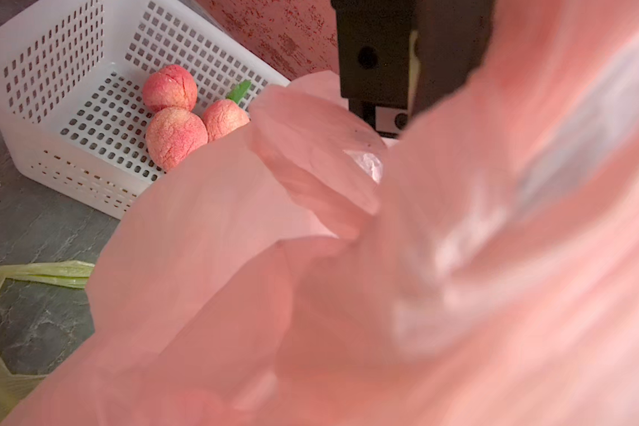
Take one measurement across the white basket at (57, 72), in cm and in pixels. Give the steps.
Physical span ≈ 24.7 cm
Edge pixels: (12, 160), (194, 13)
Apparent span = √((194 − 12)² + (160 − 13)²) = 234 px
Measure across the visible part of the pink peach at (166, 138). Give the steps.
Physical span ≈ 6.2 cm
Edge pixels: (149, 152), (196, 116)
Apparent span = √((196 − 149)² + (152 − 116)²) = 59 px
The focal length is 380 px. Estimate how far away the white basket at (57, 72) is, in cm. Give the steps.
Distance = focal length × physical span / apparent span = 380 × 24.7 / 234 = 40.1 cm
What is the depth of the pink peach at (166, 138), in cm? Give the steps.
Distance = focal length × physical span / apparent span = 380 × 6.2 / 59 = 39.9 cm
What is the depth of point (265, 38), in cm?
75.5
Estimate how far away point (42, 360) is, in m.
0.284
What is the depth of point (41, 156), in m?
0.306
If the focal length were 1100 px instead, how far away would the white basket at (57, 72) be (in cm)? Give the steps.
Distance = focal length × physical span / apparent span = 1100 × 24.7 / 234 = 116.1 cm
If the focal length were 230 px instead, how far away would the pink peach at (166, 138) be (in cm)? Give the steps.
Distance = focal length × physical span / apparent span = 230 × 6.2 / 59 = 24.2 cm
